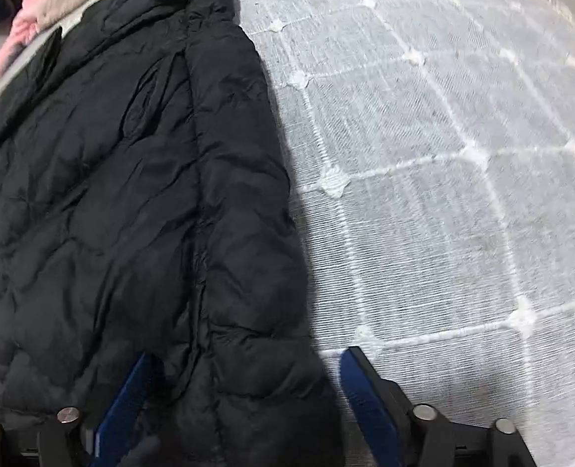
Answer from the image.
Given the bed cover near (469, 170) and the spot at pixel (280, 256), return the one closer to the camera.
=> the spot at pixel (280, 256)
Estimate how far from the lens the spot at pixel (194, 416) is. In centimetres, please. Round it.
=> 9 cm
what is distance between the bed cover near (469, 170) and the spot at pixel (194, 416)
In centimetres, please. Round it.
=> 15 cm
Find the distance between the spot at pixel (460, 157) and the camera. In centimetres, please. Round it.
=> 12 cm
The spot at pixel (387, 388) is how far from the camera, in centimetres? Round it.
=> 8 cm
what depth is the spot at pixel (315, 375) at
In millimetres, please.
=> 89 mm
